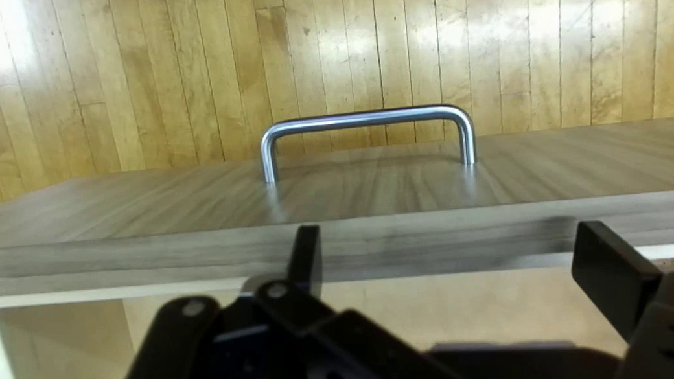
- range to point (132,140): 101.8 centimeters
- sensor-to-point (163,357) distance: 9.4 centimeters
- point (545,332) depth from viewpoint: 28.5 centimeters
